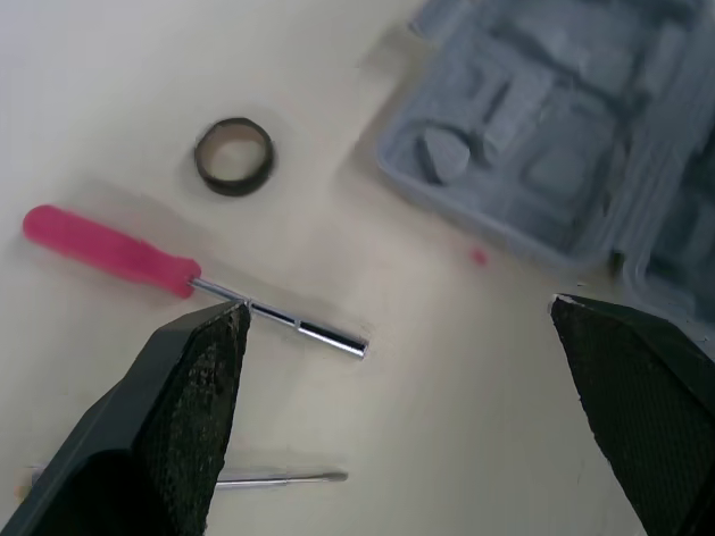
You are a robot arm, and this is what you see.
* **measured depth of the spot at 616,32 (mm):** 230
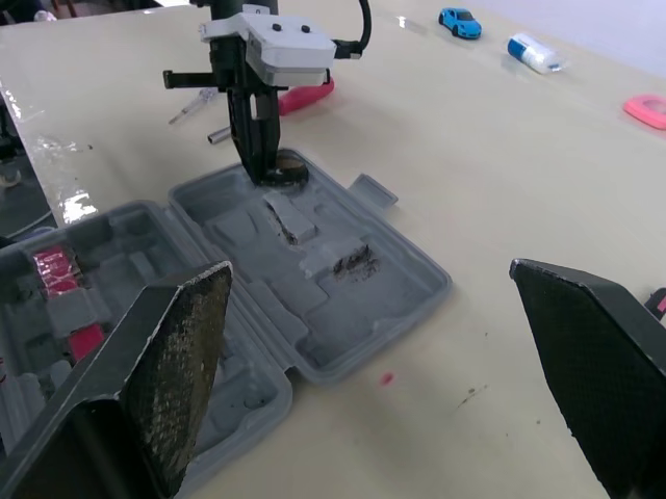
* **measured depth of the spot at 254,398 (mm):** 218
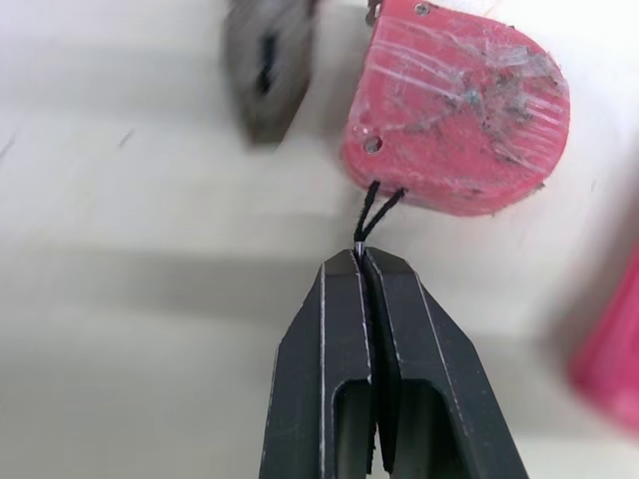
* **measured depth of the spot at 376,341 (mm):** 68
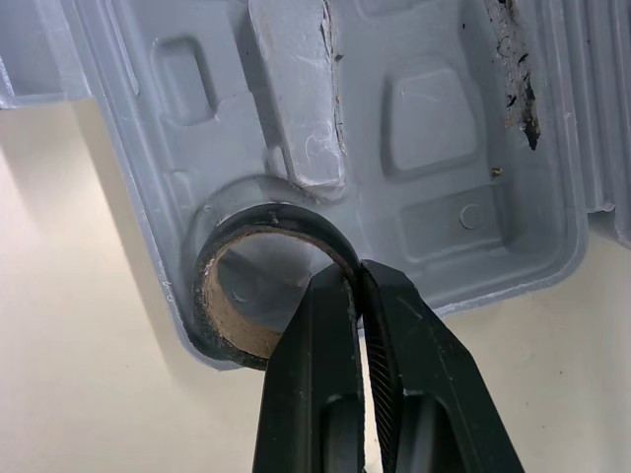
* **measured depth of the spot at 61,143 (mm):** 105
